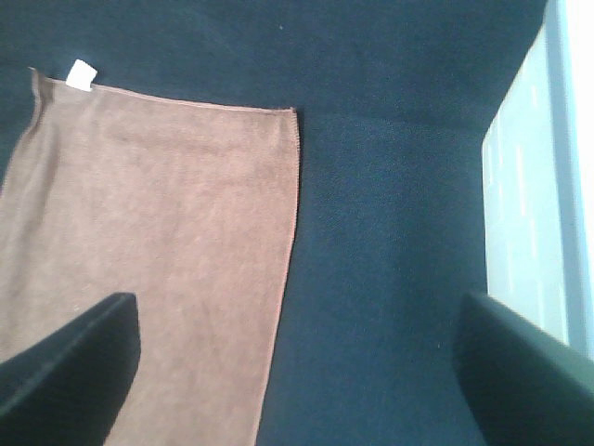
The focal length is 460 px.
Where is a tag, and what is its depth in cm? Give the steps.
Position in the image: (83, 73)
Opposite edges: (77, 88), (85, 64)
Size in pixels = sqrt((85 - 77)^2 + (88 - 64)^2) = 25 px
Physical size: about 2.9 cm
Distance = focal length * physical size / size in pixels = 460 * 2.9 / 25 = 53.4 cm
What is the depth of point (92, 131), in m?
0.48
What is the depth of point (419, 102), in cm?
45.2
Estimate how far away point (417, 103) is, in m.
0.45
